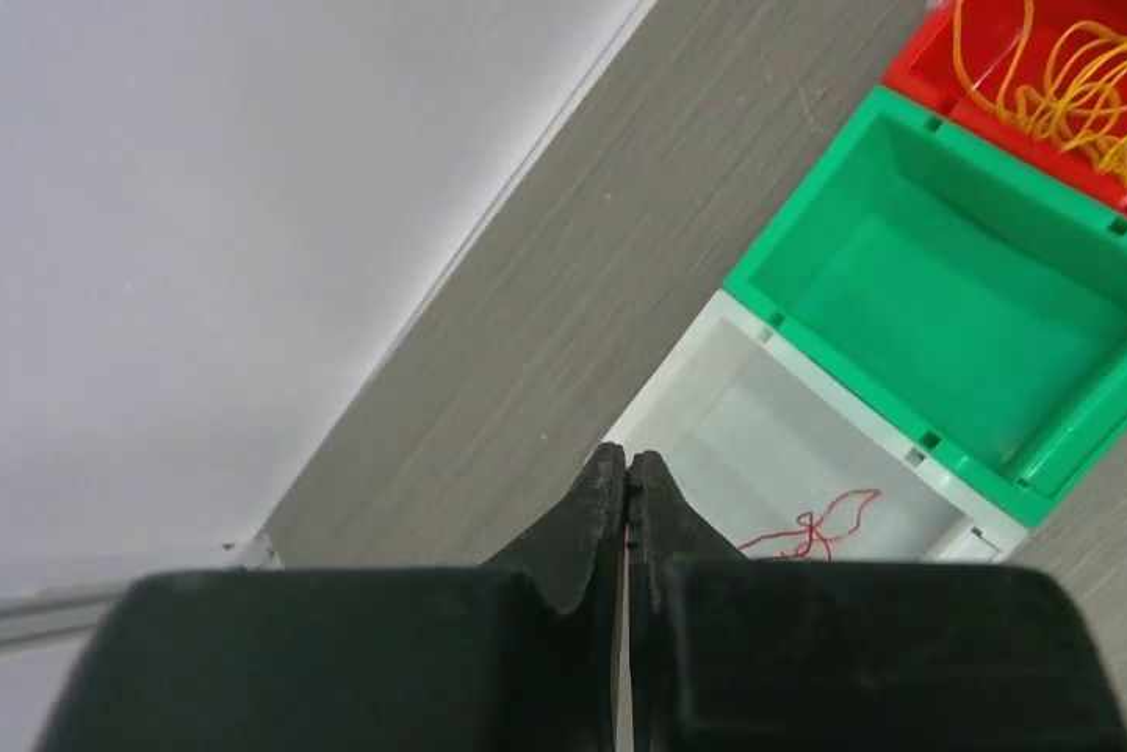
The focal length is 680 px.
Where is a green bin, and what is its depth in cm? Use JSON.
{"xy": [1002, 312], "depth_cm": 35.1}
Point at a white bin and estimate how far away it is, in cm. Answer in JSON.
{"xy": [766, 437], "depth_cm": 40.2}
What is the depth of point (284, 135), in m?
0.397
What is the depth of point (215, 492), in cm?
55.8
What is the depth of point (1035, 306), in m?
0.345
